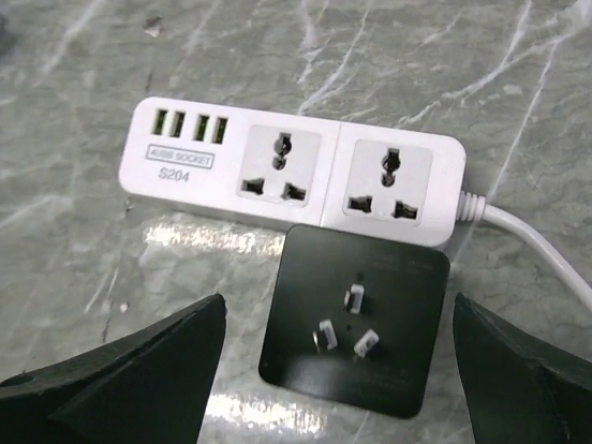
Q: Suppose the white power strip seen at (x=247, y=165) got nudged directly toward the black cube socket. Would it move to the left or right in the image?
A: Right
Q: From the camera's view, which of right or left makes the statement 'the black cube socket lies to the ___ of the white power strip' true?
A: Right
